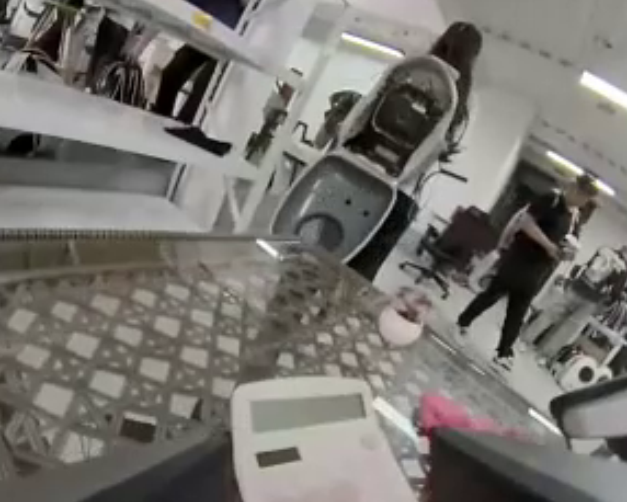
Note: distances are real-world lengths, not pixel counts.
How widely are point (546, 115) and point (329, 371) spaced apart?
5.397m

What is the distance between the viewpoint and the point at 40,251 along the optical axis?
276 mm

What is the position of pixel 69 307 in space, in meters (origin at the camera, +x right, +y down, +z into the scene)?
(-0.212, 0.047, 0.248)

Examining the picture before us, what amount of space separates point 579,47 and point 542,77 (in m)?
0.990

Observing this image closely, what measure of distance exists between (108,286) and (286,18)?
1.694 meters

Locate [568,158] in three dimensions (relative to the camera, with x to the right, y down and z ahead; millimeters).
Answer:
(3926, -1479, 4232)

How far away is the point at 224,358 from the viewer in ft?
0.962

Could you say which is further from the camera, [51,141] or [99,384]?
[51,141]

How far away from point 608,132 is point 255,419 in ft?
16.698

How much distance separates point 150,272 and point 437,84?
1.119 meters

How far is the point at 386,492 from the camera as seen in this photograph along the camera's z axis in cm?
18.9

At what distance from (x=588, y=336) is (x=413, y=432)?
4258mm

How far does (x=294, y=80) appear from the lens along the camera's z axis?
4.079ft

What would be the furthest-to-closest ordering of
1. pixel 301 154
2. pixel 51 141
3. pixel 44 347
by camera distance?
1. pixel 301 154
2. pixel 51 141
3. pixel 44 347

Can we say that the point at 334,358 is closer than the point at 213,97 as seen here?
Yes

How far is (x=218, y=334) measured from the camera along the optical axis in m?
0.318

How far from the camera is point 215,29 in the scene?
2.903 feet

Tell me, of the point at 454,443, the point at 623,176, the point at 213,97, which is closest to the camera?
the point at 454,443

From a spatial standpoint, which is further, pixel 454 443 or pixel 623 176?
pixel 623 176

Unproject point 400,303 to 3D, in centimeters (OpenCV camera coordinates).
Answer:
(11.7, 7.1, 43.2)

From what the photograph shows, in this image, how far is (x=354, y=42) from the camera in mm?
4829

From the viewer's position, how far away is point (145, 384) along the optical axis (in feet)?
0.738

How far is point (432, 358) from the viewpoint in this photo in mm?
478
